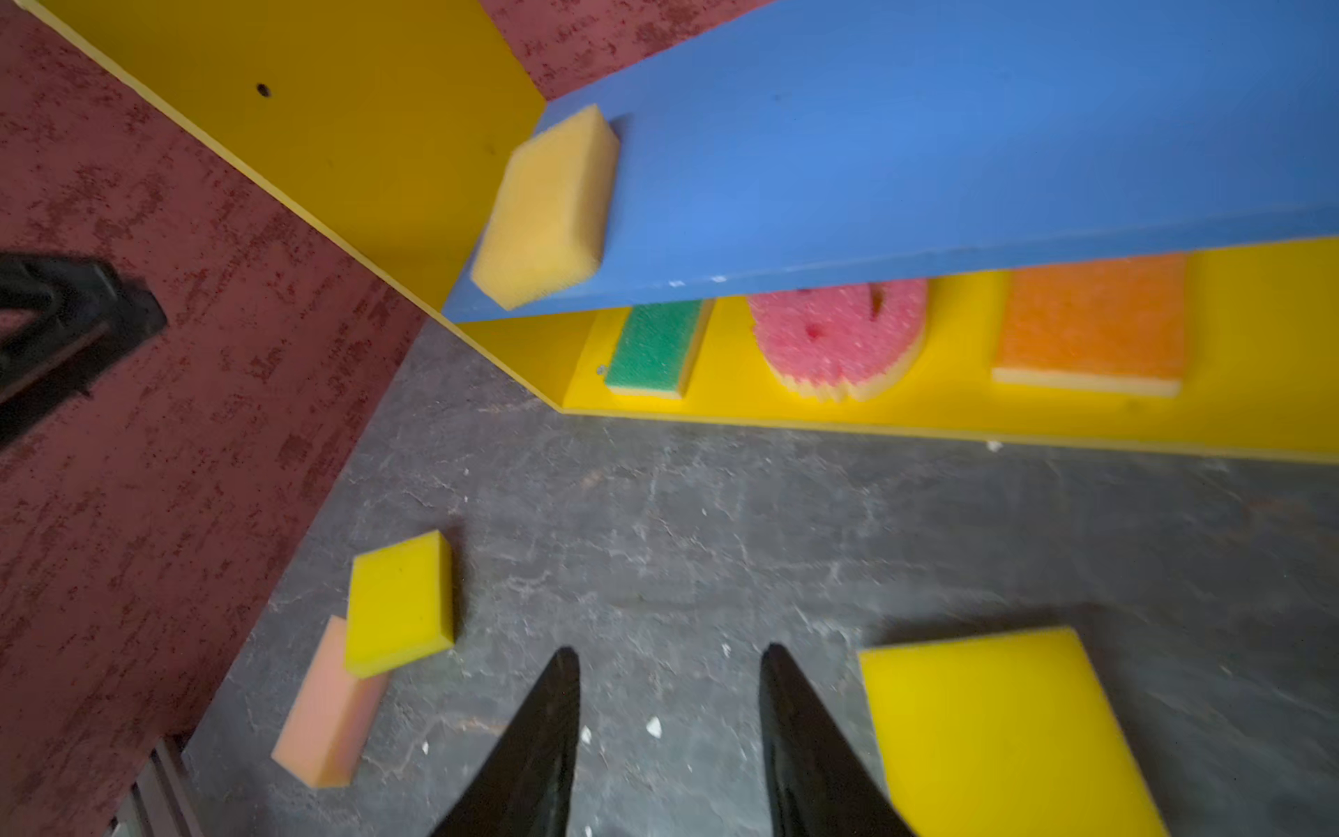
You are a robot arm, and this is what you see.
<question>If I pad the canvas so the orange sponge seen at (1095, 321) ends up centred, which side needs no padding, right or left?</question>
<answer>Left.</answer>
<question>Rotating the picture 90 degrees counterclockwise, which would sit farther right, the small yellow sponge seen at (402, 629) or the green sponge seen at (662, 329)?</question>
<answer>The small yellow sponge.</answer>
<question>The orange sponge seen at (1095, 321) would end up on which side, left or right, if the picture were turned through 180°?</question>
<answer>Left.</answer>
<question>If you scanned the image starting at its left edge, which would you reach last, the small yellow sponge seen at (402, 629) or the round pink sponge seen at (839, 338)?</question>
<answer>The round pink sponge.</answer>
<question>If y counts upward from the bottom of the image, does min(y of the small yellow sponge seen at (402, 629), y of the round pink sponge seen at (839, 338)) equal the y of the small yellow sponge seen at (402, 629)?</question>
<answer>Yes.</answer>
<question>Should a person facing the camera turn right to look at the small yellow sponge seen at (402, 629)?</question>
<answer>Yes.</answer>
